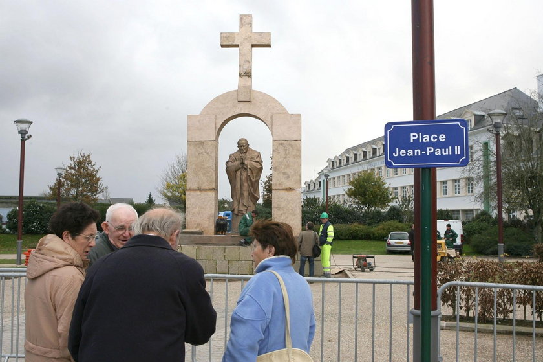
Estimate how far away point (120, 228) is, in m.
3.510
